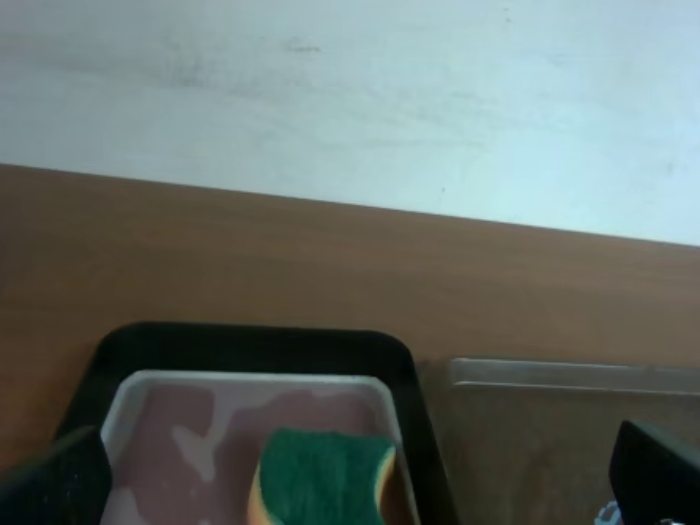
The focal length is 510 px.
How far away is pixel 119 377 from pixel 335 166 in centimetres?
36.6

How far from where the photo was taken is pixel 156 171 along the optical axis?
0.613 meters

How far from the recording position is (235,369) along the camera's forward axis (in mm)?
343

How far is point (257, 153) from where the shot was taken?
60.3 cm

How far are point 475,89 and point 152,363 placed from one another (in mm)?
439

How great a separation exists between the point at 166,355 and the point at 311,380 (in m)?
0.096

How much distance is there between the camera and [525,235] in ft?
2.035

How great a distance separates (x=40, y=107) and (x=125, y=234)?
207 millimetres

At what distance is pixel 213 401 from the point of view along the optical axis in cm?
32.1

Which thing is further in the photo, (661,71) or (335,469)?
(661,71)

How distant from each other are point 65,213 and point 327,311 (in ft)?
0.960

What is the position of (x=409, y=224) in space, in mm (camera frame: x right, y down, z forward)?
(70, -44, 603)

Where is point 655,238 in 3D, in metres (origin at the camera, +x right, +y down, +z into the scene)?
(0.404, -0.031, 0.662)

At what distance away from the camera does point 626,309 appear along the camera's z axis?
1.621ft

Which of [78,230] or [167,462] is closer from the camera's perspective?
[167,462]

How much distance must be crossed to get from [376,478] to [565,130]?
48.9cm

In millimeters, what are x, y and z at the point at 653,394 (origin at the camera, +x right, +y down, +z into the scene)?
(234, 102, 383)

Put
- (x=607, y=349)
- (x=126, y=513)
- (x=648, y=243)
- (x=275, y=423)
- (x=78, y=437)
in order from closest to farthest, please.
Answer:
1. (x=78, y=437)
2. (x=126, y=513)
3. (x=275, y=423)
4. (x=607, y=349)
5. (x=648, y=243)

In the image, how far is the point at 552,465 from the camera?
0.310 metres

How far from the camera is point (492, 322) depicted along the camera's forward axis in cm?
44.4

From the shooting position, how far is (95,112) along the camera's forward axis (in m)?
0.578

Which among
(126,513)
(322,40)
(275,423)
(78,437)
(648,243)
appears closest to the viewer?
(78,437)
